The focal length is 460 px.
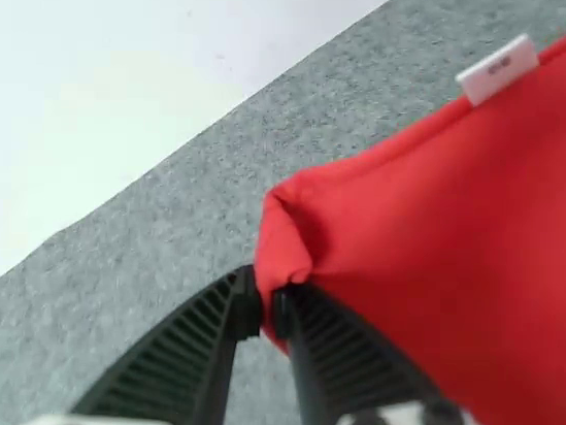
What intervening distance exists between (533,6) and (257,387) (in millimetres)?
246

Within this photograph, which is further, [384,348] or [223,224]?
[223,224]

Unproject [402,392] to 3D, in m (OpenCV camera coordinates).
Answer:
(0.021, 0.032, 0.083)

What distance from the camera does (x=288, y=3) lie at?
11.11 inches

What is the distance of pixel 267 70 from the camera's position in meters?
0.318

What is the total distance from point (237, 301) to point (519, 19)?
23.2 centimetres

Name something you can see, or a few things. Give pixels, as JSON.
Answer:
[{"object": "white label", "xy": [498, 68]}]

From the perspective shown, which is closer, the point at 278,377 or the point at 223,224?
the point at 278,377

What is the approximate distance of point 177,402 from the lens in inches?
3.26

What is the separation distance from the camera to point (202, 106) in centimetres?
32.6

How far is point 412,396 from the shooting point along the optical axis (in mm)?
82

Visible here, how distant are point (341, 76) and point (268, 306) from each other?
0.196 metres

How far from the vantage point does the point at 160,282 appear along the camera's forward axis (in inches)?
10.71

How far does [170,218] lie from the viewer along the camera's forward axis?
290 millimetres

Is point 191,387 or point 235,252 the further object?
point 235,252

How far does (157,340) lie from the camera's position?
0.099 m

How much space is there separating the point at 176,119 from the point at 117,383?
0.862ft

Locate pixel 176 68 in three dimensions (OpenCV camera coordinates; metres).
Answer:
(-0.068, -0.092, 0.296)
